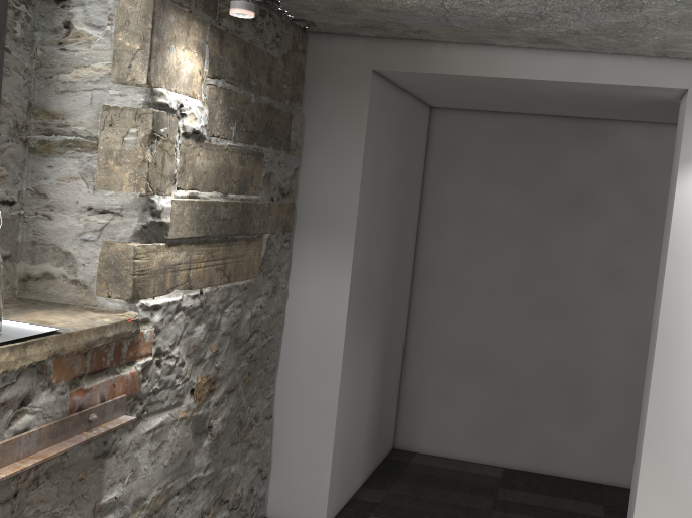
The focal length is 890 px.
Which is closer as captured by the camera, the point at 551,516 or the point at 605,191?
the point at 551,516

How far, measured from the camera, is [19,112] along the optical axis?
263 centimetres

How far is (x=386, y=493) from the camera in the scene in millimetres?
4489

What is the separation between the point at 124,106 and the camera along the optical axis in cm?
263

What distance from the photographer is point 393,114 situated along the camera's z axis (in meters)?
4.27

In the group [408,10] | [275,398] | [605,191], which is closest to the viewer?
[408,10]

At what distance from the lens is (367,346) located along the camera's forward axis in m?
4.33

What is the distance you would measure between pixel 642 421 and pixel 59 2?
2.77 meters

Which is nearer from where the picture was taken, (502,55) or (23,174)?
(23,174)

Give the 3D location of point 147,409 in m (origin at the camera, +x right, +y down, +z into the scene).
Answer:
(-0.61, 0.47, 2.81)

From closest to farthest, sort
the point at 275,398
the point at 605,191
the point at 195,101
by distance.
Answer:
the point at 195,101 < the point at 275,398 < the point at 605,191

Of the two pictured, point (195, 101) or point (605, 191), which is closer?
point (195, 101)

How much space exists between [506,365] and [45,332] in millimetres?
3319

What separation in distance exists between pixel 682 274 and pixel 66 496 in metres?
2.41

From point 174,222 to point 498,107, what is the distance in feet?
8.25

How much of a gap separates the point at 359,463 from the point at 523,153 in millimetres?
1928

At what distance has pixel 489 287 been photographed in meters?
5.07

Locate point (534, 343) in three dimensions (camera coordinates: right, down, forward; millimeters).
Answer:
(1066, 478, 5018)

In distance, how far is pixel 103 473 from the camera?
2.59 meters

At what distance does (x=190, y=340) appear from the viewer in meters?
3.04

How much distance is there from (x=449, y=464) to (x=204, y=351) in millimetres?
2349

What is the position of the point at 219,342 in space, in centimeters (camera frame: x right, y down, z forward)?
(-46, 30, 327)

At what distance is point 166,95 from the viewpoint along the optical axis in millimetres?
2663
